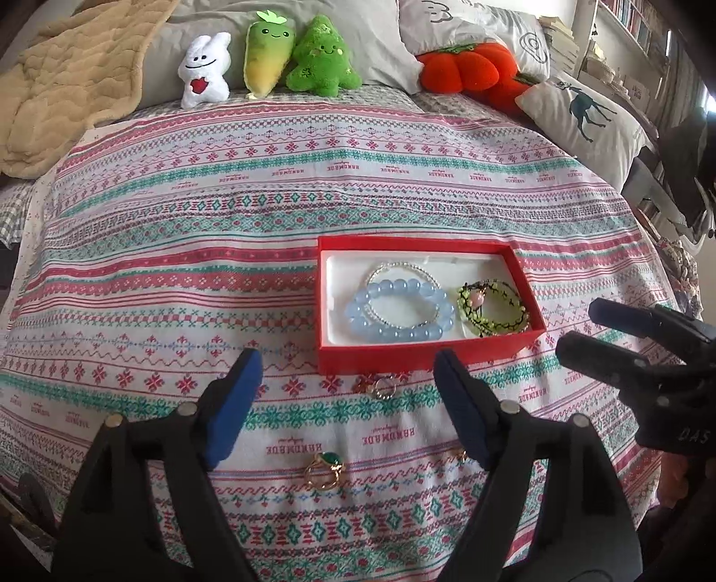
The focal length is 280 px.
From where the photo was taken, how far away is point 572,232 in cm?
32.9

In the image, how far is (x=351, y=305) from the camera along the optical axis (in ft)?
0.636

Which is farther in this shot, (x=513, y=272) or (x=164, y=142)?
(x=164, y=142)

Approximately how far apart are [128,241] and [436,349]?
32.8cm

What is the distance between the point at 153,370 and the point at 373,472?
0.186 m

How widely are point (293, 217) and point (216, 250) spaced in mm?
85

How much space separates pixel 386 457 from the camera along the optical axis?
6.72 inches

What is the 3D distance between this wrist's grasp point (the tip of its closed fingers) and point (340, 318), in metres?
0.061

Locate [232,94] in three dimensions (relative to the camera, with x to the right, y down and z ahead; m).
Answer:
(-0.249, -0.409, 0.459)

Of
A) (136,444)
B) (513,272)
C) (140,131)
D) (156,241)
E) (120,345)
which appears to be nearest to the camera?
(136,444)

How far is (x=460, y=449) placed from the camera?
0.564ft

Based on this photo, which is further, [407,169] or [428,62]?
[428,62]

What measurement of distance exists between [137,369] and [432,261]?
0.263 metres

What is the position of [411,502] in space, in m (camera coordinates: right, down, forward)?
(0.046, 0.155, 0.145)

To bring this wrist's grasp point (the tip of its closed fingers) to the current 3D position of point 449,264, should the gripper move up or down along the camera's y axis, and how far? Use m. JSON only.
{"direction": "up", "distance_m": 0.051}

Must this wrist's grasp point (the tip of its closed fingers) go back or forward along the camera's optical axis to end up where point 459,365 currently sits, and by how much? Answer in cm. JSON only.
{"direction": "back", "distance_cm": 3.4}

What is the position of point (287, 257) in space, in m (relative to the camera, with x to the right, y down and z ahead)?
(-0.056, -0.025, 0.259)

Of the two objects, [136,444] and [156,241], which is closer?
[136,444]

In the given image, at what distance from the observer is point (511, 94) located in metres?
0.553

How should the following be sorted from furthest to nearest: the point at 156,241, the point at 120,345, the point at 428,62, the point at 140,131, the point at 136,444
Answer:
the point at 428,62 → the point at 140,131 → the point at 156,241 → the point at 120,345 → the point at 136,444

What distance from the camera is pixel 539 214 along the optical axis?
1.148 feet

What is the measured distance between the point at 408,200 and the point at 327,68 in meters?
0.385

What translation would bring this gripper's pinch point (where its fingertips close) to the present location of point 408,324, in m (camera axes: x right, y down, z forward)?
(0.045, -0.005, 0.063)

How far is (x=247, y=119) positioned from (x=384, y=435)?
43.9cm

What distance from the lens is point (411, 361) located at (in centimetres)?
18.7

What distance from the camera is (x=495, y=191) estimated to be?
36.2 cm

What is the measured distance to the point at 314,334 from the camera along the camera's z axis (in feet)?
0.731
